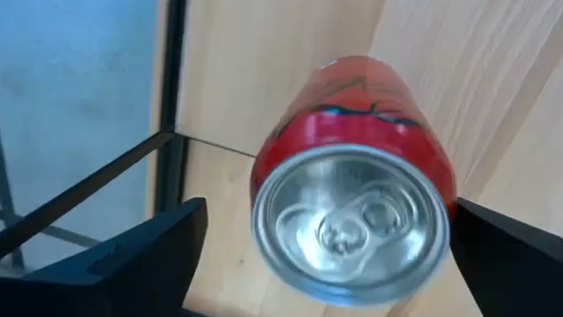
The distance between the lens and the spot at pixel (469, 158) is 197 millimeters.
The camera is separated from the spot at pixel (340, 283) by 95 millimeters.
Between the spot at pixel (308, 232) and the spot at pixel (28, 65), the object deeper in the scene is the spot at pixel (28, 65).
The depth at the spot at pixel (316, 257) is 95 millimeters.
From the look of it, the spot at pixel (367, 123) is 87 millimeters from the camera.
In camera coordinates, the spot at pixel (356, 114) has a depth of 90 millimeters.
